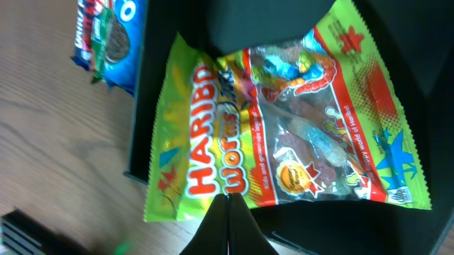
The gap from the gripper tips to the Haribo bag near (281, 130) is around eighty-two millimetres.
